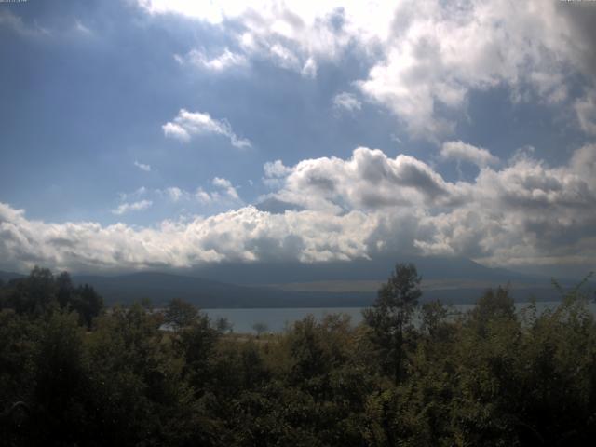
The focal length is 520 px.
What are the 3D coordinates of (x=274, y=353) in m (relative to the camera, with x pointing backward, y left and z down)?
(-23.03, 1.04, 5.70)

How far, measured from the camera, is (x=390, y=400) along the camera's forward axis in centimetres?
1240

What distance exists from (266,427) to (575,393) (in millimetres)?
6881

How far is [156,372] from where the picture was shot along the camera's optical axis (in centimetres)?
1734

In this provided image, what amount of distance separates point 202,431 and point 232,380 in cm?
690

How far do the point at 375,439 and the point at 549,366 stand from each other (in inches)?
165

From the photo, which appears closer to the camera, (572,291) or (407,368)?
(572,291)

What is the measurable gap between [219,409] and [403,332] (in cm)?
1899

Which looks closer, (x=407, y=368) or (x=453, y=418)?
(x=453, y=418)

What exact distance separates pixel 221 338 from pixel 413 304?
480 inches

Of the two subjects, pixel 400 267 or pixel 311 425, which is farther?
pixel 400 267

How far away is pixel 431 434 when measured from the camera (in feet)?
36.9

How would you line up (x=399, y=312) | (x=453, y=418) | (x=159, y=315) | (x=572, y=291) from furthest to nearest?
(x=159, y=315), (x=399, y=312), (x=572, y=291), (x=453, y=418)

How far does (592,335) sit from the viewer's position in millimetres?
12539

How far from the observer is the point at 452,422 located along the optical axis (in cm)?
1105

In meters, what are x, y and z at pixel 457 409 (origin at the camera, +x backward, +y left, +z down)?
(-11.18, -3.40, 3.96)

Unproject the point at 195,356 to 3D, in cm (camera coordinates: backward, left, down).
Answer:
(-2456, 481, 621)

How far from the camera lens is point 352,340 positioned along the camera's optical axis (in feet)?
91.8

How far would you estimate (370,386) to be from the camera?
576 inches

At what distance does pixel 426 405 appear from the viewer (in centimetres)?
1216

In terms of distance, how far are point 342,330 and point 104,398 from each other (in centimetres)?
1918

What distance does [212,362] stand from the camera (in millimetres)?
21703

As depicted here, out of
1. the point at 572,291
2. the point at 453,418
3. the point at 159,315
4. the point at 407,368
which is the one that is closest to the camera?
the point at 453,418
